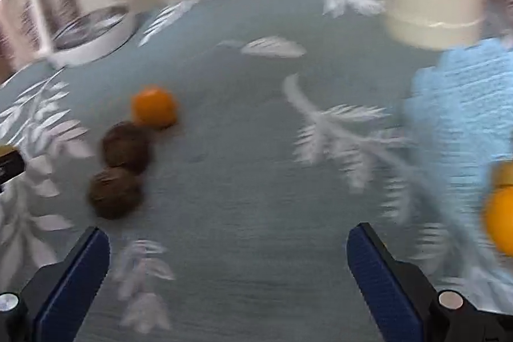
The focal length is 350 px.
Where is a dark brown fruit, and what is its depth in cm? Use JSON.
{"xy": [115, 191], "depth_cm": 22.9}
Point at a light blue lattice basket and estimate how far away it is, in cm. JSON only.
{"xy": [467, 109], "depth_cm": 20.7}
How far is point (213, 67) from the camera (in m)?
0.37
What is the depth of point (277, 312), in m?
0.16
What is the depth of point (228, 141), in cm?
27.2
